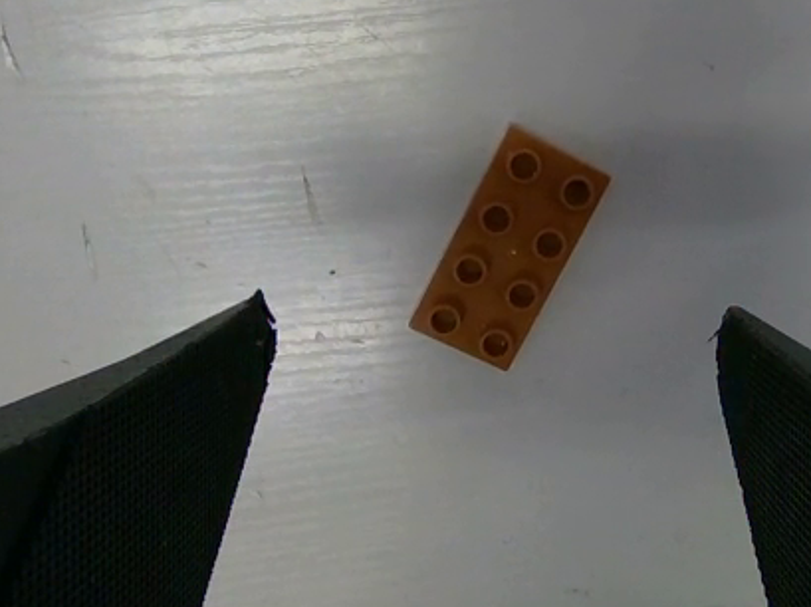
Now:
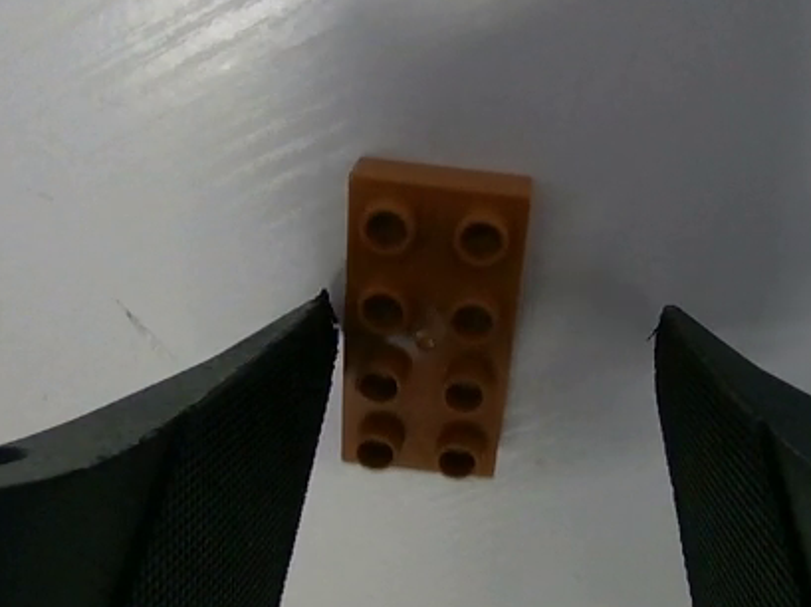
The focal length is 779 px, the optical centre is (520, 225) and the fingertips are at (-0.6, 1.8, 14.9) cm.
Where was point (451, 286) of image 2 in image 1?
[545, 216]
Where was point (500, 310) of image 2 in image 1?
[567, 246]
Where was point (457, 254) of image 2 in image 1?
[559, 196]
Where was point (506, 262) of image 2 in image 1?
[584, 214]
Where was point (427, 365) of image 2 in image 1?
[504, 267]
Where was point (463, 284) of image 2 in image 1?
[553, 217]
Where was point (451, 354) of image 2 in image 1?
[524, 263]
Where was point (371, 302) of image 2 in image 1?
[491, 210]
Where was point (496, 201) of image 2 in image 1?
[591, 174]
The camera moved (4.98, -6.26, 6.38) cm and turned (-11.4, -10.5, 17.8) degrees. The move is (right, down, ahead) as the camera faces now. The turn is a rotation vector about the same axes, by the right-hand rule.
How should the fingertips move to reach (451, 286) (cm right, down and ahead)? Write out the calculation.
In image 1: (545, 216)
Lens distortion: small
With the camera's turn undone = (545, 216) rotated by (11.4, 10.5, -17.8) degrees = (662, 28)
Shift in y = 28 − 286 = -258 px
Pixels from centre = 28 − 225 = -197 px
Depth = (focal length × move down − pixels from centre × move ahead) / shift = (779 × (-6.26) − (-197) × 6.38) / (-258) = (-4876.54 − (-1256.86)) / (-258) = -3619.68 / (-258) = 14.0 cm
Right of the camera = (x − centre x) × depth / focal length = (451 − 520) × 14.0 / 779 = -1.2 cm
Down from the camera = (y − centre y) × depth / focal length = (286 − 225) × 14.0 / 779 = 1.1 cm
Offset = (right, down, depth) − fingertips = (-1.2, 1.1, 14.0) − (-0.6, 1.8, 14.9) = (-0.6, -0.7, -0.9) cm
Between the fingers? maybe
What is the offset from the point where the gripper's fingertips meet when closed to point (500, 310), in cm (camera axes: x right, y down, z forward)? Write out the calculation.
In image 1: (567, 246)
Lens distortion: small
With the camera's turn undone = (567, 246) rotated by (11.4, 10.5, -17.8) degrees = (693, 51)
Shift in y = 51 − 310 = -259 px
Pixels from centre = 51 − 225 = -174 px
Depth = (focal length × move down − pixels from centre × move ahead) / shift = (779 × (-6.26) − (-174) × 6.38) / (-259) = (-4876.54 − (-1110.12)) / (-259) = -3766.42 / (-259) = 14.5 cm
Right of the camera = (x − centre x) × depth / focal length = (500 − 520) × 14.5 / 779 = -0.4 cm
Down from the camera = (y − centre y) × depth / focal length = (310 − 225) × 14.5 / 779 = 1.6 cm
Offset = (right, down, depth) − fingertips = (-0.4, 1.6, 14.5) − (-0.6, 1.8, 14.9) = (0.2, -0.2, -0.4) cm
Between the fingers? yes
